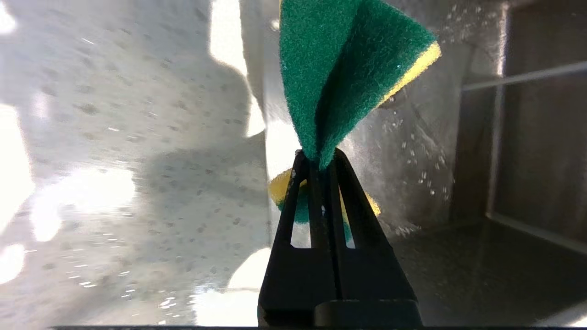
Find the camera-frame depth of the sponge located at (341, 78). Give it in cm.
I'd say 10.0 cm.
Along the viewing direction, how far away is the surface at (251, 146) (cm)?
15.0 cm.
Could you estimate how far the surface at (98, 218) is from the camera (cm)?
Depth: 12.6 cm.
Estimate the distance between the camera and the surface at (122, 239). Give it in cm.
About 13.1 cm from the camera.
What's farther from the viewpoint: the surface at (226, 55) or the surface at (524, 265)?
My answer is the surface at (524, 265).
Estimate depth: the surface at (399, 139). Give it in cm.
It's roughly 44.6 cm from the lens.
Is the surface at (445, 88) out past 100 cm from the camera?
no
